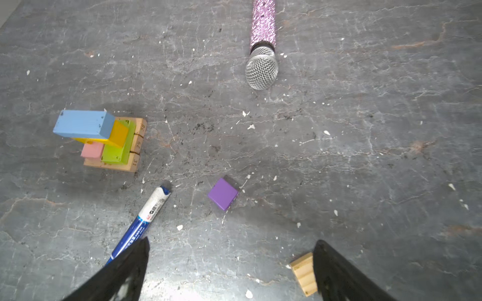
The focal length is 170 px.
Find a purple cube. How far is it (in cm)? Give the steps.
Location: (223, 194)
Edges: (213, 186), (231, 201)
Size in the image = sqrt((231 - 213)^2 + (201 - 186)^2) = 23 px
Real size ≈ 3.0 cm
Distance = focal length * real size / size in the image = 170 * 3.0 / 23 = 22.2 cm
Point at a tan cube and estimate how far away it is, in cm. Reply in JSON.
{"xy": [304, 273], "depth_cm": 18.8}
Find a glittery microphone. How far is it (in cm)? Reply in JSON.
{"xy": [261, 44], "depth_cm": 25.5}
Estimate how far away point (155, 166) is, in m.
0.25
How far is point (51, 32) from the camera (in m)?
0.36
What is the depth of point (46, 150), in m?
0.28
